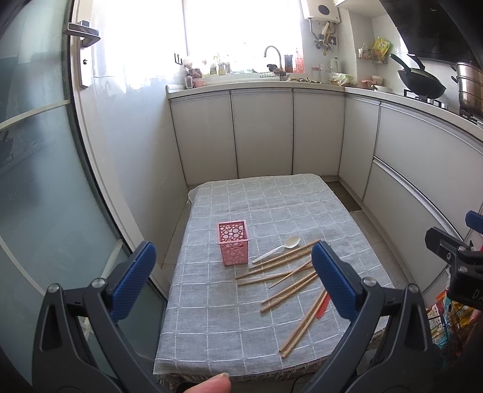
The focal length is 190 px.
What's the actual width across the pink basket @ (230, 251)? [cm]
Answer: 6.6 centimeters
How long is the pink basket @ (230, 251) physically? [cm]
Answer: 11.0 centimeters
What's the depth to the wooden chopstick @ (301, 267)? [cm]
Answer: 43.5 centimeters
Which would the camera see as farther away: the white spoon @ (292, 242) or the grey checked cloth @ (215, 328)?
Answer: The white spoon
